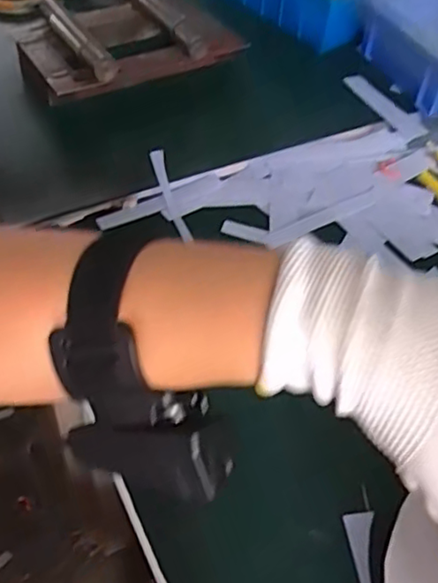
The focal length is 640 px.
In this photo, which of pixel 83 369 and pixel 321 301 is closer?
pixel 321 301

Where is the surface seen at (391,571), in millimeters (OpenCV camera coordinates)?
(88, 143, 334)

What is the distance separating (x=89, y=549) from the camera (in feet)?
3.516

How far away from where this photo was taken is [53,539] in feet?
3.508

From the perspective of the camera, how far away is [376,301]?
199 millimetres

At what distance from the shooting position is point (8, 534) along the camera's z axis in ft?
3.507

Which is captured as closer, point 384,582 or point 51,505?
point 384,582

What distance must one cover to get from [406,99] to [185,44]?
0.735 feet

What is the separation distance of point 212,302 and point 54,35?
0.470 metres

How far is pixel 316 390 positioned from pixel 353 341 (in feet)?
0.073

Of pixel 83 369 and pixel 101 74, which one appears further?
pixel 101 74

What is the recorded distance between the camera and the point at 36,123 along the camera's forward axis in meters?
0.561

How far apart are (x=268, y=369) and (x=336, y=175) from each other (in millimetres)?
361

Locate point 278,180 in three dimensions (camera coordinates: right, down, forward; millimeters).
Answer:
(50, -94, 534)

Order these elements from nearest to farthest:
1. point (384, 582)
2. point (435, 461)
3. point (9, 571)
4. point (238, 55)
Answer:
point (435, 461) < point (384, 582) < point (238, 55) < point (9, 571)

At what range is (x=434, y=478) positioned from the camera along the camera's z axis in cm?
18.7

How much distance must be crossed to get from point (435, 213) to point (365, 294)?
0.356m

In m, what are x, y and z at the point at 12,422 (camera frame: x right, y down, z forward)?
(-0.378, 0.239, 1.159)

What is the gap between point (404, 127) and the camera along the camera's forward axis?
0.588 meters

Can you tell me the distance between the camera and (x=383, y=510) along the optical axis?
368 mm

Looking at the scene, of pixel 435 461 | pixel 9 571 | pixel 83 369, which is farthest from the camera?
pixel 9 571

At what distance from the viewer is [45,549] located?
1.063 meters

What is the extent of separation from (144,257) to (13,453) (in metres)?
1.020
